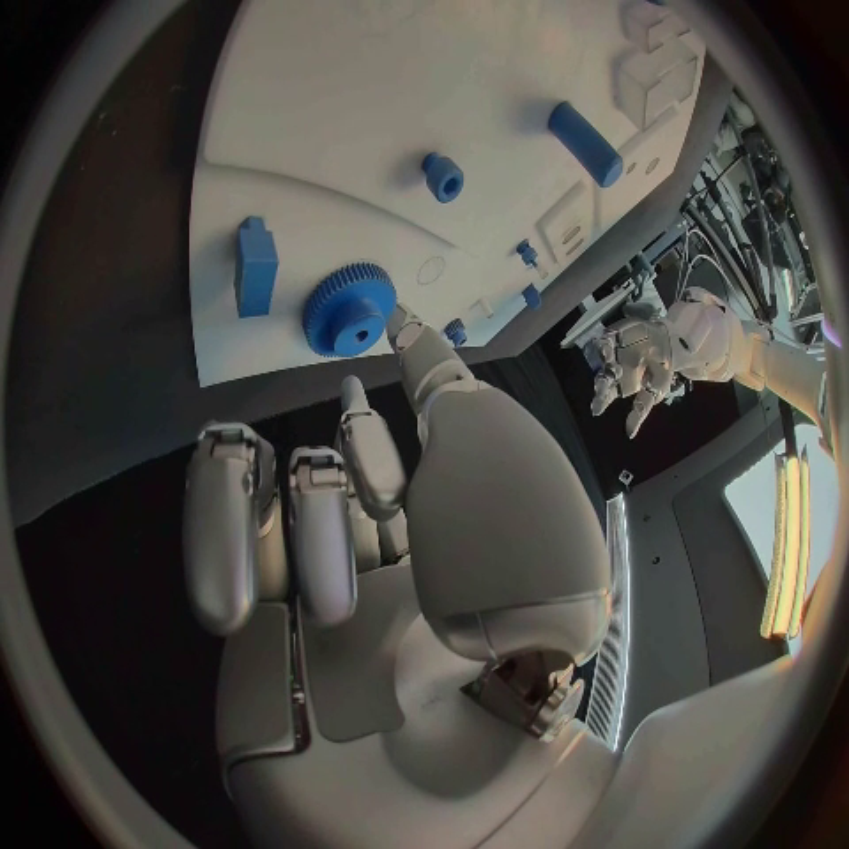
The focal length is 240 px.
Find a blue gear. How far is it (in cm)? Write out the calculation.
Location: (345, 313)
Edge pixels: (326, 355), (371, 264)
Span in the image = sqrt((371 - 326)**2 + (355 - 264)**2) = 102 px
Actual span ~ 5.2 cm
Distance = focal length * actual span / span in the image = 240 * 5.2 / 102 = 12.2 cm
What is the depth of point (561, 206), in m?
0.146
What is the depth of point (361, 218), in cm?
9.4
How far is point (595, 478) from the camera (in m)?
2.306
